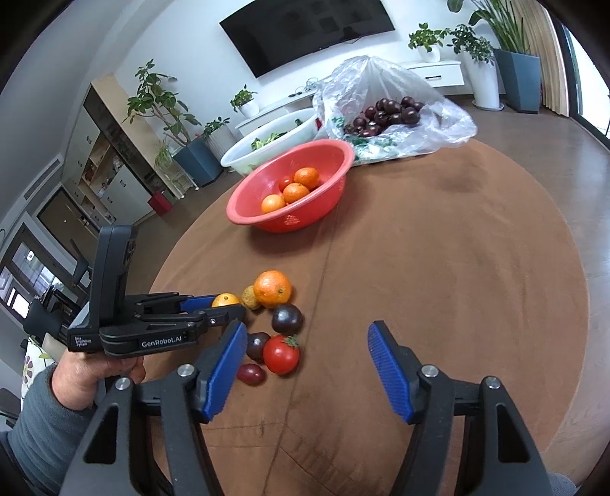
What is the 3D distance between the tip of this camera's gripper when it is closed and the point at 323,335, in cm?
7.5

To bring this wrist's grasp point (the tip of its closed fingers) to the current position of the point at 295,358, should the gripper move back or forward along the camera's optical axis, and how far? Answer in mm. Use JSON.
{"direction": "forward", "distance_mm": 49}

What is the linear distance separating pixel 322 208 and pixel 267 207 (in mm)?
88

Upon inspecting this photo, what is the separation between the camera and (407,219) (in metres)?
0.238

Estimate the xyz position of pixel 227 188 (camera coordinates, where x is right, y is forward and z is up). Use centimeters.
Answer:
(-73.9, 203.1, 71.2)

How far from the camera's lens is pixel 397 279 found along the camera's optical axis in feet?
0.657

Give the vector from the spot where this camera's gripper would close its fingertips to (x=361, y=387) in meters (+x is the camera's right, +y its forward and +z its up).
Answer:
(0.041, 0.026, -0.056)

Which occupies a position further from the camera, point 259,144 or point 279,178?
point 259,144

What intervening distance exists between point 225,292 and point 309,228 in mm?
139

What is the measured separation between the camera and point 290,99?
1.673m

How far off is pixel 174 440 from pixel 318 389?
0.143m

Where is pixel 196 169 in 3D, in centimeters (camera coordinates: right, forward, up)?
(-123.3, 227.5, 106.4)

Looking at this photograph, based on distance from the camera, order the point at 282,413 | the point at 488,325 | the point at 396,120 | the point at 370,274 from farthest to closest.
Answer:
1. the point at 396,120
2. the point at 370,274
3. the point at 282,413
4. the point at 488,325

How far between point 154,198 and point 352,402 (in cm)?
333.9

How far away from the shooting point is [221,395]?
74mm

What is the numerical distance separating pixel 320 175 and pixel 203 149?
2402mm

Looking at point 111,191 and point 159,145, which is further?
point 111,191

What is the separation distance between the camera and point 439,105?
231 mm

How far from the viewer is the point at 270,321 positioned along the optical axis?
23.4cm

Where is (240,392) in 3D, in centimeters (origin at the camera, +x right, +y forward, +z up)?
(-6.3, 19.3, -12.2)

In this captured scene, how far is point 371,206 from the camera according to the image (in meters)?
0.277

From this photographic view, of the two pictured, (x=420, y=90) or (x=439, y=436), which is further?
(x=420, y=90)

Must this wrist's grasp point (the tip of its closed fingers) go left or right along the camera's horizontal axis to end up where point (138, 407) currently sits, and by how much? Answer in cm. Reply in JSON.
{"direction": "left", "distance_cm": 6.1}

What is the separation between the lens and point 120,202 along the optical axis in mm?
3028

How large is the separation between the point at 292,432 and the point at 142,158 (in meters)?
3.465

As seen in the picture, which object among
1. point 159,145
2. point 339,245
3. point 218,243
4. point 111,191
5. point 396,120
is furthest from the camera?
point 111,191

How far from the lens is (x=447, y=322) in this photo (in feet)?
0.507
